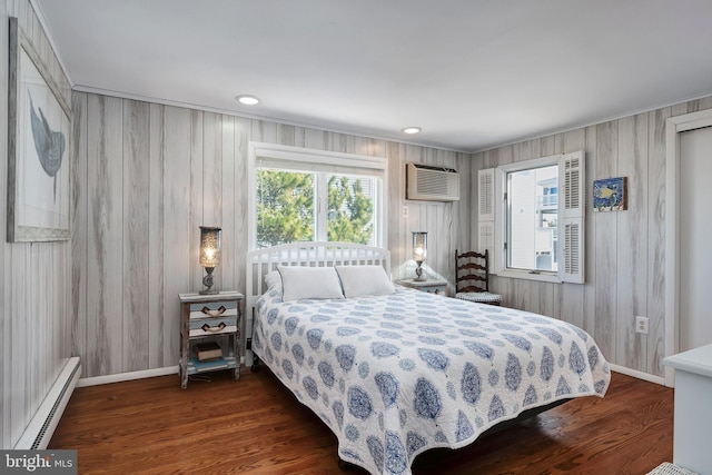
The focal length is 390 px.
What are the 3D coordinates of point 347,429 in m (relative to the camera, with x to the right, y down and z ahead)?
(-0.04, 0.90, 1.82)

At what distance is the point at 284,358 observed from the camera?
8.86ft

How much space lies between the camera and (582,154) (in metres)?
3.81

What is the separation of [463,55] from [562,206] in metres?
2.31

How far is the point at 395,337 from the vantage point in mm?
2145

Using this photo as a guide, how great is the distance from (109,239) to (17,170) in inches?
62.4

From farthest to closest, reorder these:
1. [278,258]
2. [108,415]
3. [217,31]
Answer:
[278,258] > [108,415] > [217,31]

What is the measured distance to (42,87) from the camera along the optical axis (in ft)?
6.72

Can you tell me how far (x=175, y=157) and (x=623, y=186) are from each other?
13.2ft

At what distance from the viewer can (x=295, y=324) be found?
264 cm

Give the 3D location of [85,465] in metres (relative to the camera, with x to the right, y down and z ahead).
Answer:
(-1.41, 1.18, 2.01)

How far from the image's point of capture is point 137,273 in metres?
3.22

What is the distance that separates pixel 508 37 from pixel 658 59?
1070 millimetres

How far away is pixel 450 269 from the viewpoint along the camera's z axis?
16.3 ft

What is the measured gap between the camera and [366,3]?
190cm

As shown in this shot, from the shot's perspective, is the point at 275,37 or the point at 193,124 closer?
the point at 275,37

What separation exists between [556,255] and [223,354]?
3489 mm

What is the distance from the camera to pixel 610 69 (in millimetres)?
2596

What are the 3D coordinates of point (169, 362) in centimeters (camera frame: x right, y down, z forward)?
(-162, 108, 337)

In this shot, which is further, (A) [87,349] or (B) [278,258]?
(B) [278,258]

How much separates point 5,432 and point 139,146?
2295mm

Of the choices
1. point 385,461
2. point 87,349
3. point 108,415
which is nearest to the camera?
point 385,461

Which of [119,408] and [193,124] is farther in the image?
[193,124]
